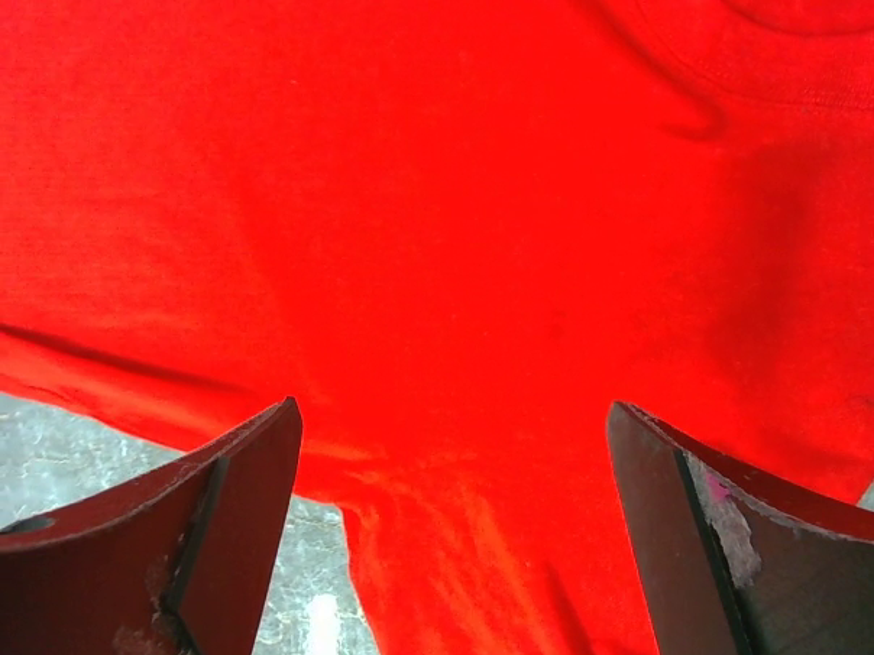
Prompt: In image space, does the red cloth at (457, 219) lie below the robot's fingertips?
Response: no

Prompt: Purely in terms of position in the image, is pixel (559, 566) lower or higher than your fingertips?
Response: lower

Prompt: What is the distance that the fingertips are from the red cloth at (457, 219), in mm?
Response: 100 mm

